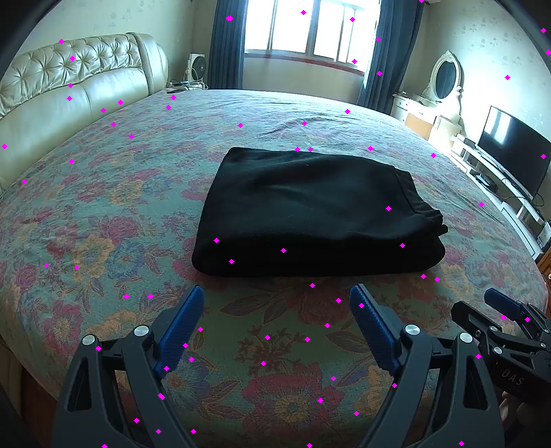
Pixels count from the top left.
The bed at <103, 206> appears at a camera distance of 0.258 m.
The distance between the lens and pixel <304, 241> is 0.184 m.
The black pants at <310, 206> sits 0.226 m from the camera.
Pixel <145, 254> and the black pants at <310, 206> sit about 0.197 m from each other.
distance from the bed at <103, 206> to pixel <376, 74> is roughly 3.387 m
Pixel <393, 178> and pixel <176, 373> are 0.381 m apart.
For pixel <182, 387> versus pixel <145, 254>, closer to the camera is pixel <182, 387>.
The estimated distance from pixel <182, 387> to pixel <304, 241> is 0.166 m.
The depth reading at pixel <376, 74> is 2.172 m.
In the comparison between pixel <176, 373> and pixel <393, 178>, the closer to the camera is pixel <176, 373>.
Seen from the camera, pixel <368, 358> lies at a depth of 0.153 m.
